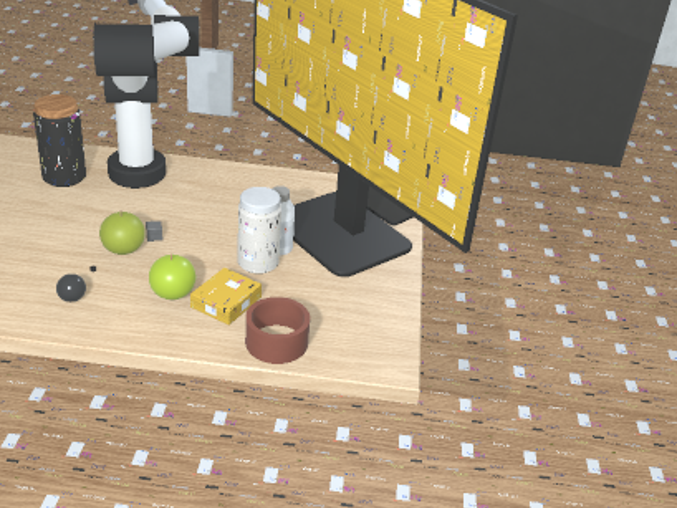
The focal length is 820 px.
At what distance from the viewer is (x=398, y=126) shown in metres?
1.218

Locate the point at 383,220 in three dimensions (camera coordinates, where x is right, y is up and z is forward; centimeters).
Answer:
(8.0, 6.0, 146.7)

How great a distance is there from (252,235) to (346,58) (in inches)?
12.28

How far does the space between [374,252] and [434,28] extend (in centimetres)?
42.2

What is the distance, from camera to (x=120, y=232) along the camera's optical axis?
1.295 meters

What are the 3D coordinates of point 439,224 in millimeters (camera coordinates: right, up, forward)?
(149, 45, 1211)

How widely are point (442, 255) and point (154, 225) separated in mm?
1426

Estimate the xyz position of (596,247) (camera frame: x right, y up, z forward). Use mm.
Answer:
(867, 23, 2753)

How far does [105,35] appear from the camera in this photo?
124.9 cm

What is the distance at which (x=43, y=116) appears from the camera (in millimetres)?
1409

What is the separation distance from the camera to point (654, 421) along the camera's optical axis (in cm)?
210.6

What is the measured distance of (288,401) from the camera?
2060mm

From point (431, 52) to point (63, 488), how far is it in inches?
49.81

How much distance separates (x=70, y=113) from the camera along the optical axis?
1.421 m

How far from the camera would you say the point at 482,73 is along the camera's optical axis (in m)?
1.052

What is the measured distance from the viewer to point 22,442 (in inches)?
74.31

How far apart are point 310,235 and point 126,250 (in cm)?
30.7
